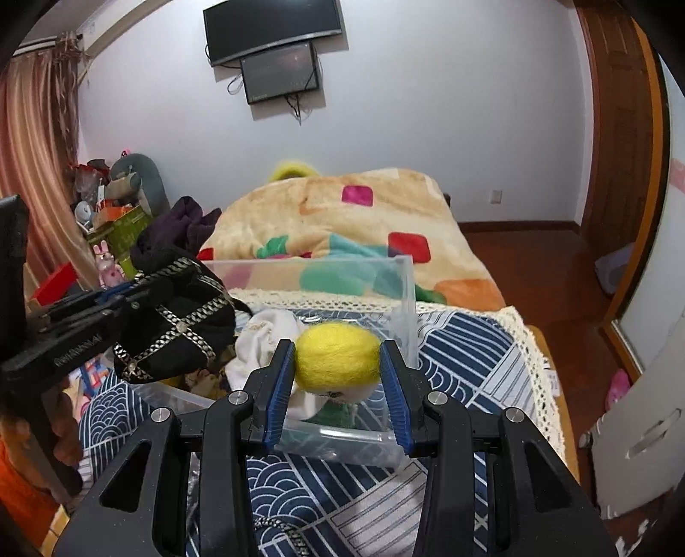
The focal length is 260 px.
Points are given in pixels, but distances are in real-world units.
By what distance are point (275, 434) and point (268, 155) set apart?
1559mm

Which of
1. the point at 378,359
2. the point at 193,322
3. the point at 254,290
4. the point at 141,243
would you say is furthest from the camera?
the point at 141,243

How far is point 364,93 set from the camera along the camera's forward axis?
1130 mm

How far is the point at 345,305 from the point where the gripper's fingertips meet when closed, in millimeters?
168

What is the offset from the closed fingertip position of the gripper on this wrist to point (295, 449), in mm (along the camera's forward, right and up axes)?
(24, -28, -74)

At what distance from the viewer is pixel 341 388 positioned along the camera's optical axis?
0.372 feet

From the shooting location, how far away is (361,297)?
297mm

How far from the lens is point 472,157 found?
50.74 inches

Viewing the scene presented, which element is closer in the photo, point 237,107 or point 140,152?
point 237,107

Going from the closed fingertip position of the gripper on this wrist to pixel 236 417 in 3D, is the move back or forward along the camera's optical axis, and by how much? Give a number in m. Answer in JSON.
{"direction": "back", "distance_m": 0.064}

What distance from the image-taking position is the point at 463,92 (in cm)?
105.5

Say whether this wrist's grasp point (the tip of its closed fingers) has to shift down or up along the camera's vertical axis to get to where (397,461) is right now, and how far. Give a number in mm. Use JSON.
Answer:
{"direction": "down", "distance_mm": 69}

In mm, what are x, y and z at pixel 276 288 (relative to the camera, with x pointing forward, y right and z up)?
(337, -76, -4)

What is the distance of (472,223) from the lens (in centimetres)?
154.5

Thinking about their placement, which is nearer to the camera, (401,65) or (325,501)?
(325,501)

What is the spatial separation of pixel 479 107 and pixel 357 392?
1.658 meters

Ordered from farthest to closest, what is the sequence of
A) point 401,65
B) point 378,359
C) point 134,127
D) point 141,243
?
point 134,127, point 401,65, point 141,243, point 378,359

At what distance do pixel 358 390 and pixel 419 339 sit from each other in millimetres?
140

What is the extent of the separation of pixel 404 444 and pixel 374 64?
1544 mm

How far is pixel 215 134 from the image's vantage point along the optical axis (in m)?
1.268

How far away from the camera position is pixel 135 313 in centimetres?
13.6

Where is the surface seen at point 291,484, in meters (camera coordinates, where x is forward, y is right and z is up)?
(0.147, -0.031, -0.140)

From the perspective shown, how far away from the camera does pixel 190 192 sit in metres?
1.492

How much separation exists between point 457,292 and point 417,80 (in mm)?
1304

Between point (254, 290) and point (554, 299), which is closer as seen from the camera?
point (254, 290)

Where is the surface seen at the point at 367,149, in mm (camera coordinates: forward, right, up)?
(1327, 183, 753)

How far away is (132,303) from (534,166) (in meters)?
1.987
